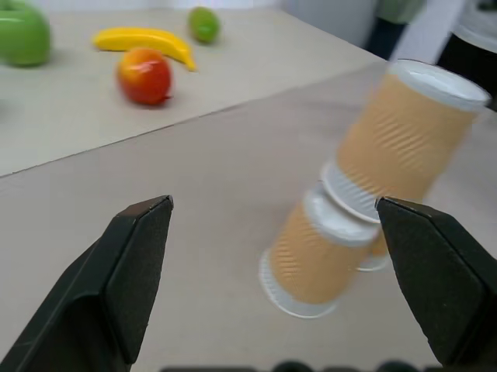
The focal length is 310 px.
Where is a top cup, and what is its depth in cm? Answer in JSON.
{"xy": [404, 136], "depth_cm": 16.1}
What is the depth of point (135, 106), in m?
0.380
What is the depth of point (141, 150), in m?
0.324
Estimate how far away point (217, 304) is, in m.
0.222
